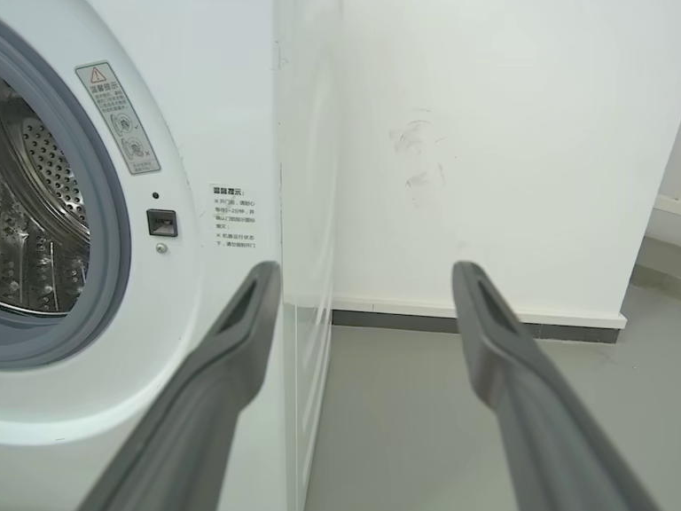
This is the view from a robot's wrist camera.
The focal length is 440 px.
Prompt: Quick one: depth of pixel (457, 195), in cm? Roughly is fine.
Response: 92cm

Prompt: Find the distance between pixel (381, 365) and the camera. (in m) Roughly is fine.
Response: 0.94m

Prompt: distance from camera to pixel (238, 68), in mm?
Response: 282mm

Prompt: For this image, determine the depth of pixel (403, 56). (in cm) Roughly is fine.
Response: 82cm

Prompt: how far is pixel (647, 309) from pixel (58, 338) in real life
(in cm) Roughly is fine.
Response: 133cm

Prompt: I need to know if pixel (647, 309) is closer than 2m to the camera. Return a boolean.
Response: true

